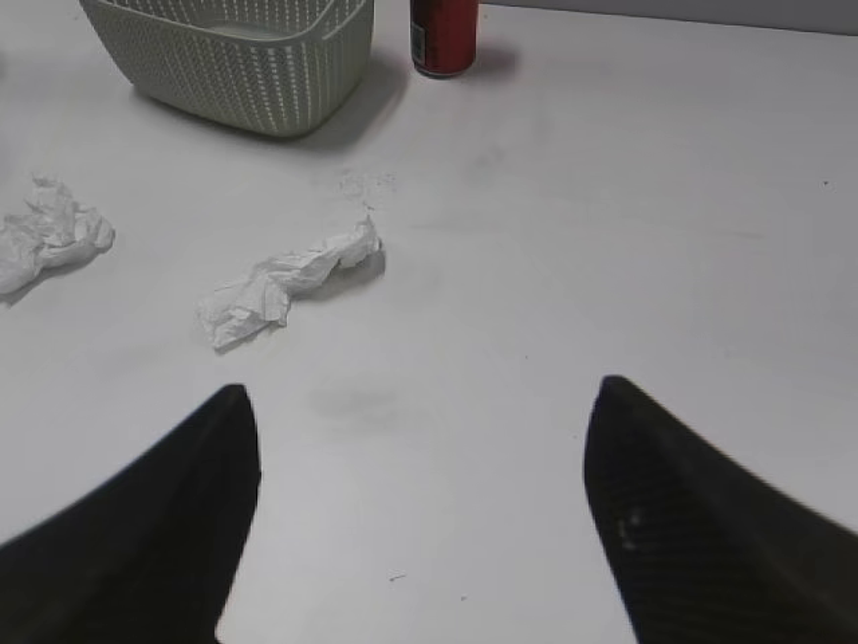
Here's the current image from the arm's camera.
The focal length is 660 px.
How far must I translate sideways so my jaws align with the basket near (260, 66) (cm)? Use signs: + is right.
-10.3
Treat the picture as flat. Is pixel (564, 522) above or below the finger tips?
below
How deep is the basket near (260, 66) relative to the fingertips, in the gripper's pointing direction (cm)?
36.9
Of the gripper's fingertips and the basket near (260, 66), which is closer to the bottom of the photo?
the gripper's fingertips
